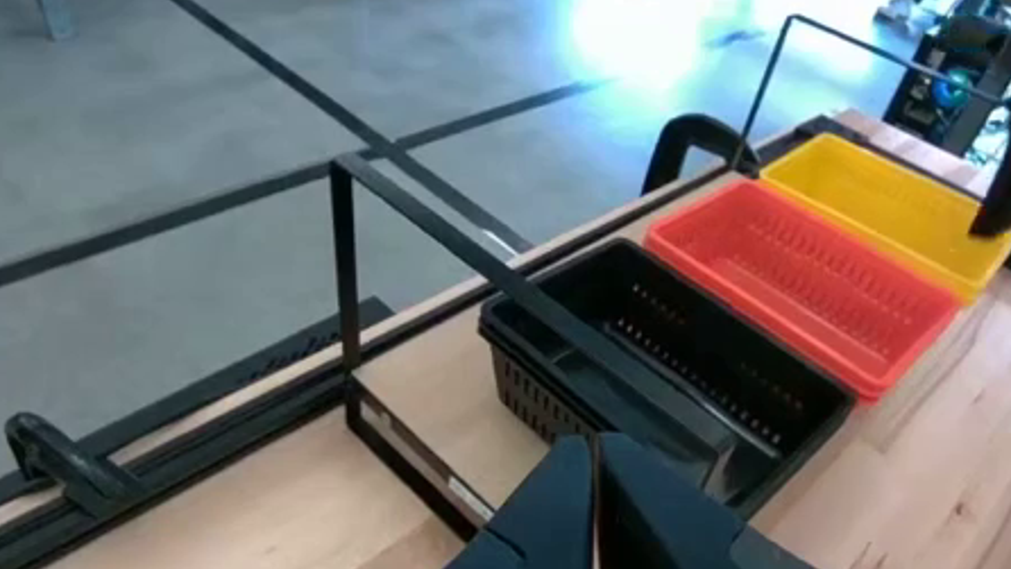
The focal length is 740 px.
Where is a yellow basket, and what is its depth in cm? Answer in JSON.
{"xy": [894, 207], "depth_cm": 53.6}
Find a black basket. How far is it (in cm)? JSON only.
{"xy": [749, 381], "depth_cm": 39.5}
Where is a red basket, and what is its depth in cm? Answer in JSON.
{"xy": [855, 311], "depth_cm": 45.7}
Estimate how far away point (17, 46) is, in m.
2.472
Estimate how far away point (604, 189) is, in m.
2.383
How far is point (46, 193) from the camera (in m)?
1.926
